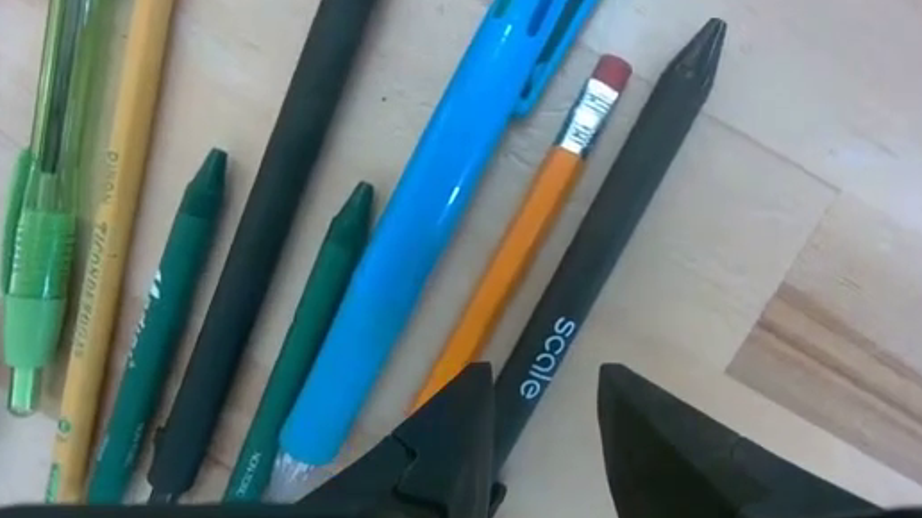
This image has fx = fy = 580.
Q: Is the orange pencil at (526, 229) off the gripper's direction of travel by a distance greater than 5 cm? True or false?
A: False.
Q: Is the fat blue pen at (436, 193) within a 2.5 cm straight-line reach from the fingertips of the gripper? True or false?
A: False.
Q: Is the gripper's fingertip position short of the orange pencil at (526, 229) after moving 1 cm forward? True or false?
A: True.
